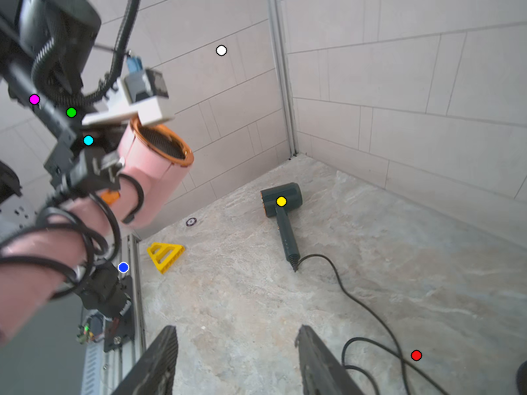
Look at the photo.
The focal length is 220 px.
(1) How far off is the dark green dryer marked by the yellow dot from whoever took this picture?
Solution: about 0.65 m
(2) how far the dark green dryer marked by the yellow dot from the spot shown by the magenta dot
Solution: about 0.54 m
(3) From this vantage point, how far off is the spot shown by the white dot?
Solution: about 0.72 m
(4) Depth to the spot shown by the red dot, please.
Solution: about 0.37 m
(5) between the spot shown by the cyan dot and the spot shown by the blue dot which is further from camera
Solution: the spot shown by the blue dot
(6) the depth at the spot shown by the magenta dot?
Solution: about 0.22 m
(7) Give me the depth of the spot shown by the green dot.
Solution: about 0.22 m
